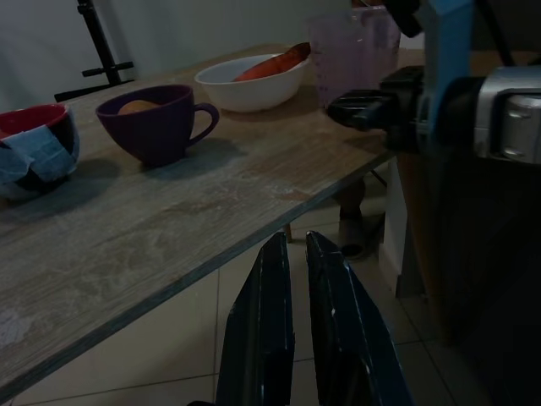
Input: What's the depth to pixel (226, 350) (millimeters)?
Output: Close to 70 millimeters.
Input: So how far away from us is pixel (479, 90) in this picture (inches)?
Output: About 9.7 inches from the camera.
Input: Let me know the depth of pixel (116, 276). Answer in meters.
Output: Roughly 0.228 meters from the viewpoint.
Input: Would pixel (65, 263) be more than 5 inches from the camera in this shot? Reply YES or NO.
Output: YES
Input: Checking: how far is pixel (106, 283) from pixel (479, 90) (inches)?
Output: Around 11.7 inches, point to point.
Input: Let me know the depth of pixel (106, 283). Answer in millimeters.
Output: Pixel (106, 283) sits about 223 millimeters away.
